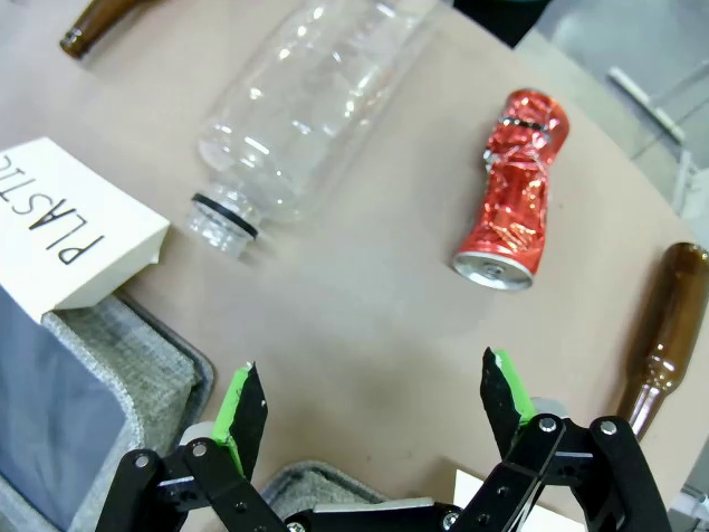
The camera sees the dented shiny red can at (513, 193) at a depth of 0.232 meters.
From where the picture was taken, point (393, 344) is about 0.255 meters away.
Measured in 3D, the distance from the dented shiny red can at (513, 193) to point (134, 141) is 0.254 meters.
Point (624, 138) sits 1.287 meters from the camera.
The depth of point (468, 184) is 0.274 meters.
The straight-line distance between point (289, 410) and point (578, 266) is 0.233 meters.
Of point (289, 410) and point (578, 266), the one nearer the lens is point (289, 410).
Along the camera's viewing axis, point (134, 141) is 0.248 meters out.
